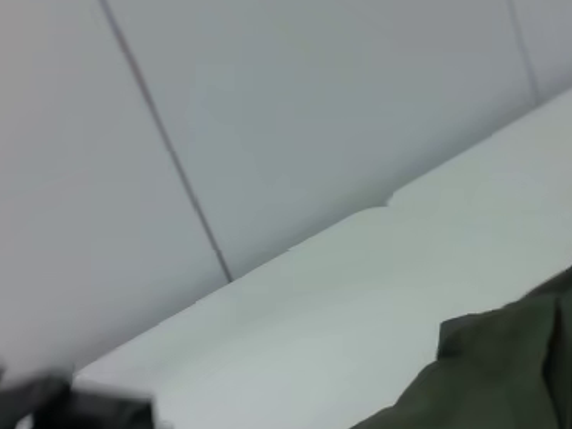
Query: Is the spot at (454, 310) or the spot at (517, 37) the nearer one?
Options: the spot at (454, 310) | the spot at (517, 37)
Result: the spot at (454, 310)
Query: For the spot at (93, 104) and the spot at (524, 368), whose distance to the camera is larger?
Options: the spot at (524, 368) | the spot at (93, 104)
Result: the spot at (93, 104)
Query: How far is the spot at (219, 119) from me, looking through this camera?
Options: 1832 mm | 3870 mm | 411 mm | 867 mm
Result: 867 mm
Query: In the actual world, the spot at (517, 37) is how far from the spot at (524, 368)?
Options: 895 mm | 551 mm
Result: 551 mm
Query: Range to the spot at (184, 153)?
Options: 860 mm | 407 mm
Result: 860 mm
